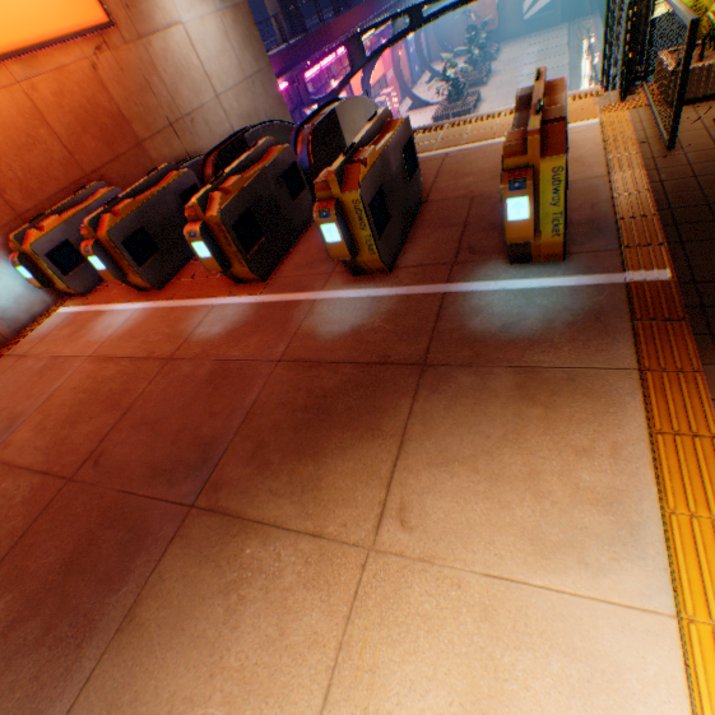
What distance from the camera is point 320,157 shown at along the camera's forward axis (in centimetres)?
642

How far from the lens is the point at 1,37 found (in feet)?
20.5

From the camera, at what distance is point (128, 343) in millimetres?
5324

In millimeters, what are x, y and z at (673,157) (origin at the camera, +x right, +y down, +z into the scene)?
(3524, -2228, 4466)

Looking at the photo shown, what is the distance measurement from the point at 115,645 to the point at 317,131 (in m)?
6.56

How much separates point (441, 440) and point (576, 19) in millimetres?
49766

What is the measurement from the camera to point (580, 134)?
5.59m

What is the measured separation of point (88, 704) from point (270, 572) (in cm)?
119

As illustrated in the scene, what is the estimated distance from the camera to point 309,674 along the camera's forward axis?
83.2 inches

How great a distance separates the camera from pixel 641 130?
5.13m

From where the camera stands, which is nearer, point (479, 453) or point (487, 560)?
point (487, 560)

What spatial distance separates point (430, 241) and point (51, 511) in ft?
15.0

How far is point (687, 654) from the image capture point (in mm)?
1714

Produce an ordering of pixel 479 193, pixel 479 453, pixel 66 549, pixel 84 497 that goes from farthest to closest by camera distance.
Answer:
pixel 479 193 > pixel 84 497 > pixel 66 549 > pixel 479 453

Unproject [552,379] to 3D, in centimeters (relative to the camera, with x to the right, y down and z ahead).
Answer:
(141, 16, 292)

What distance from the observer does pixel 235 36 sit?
1086cm

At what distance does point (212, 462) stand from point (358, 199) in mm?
2703

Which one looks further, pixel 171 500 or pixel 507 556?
pixel 171 500

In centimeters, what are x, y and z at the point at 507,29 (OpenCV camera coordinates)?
(1430, -3103, 3837)

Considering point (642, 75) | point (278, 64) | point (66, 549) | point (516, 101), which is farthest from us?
point (278, 64)

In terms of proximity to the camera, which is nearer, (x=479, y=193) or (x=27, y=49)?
(x=479, y=193)

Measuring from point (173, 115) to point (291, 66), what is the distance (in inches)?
563

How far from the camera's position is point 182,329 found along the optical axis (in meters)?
5.14
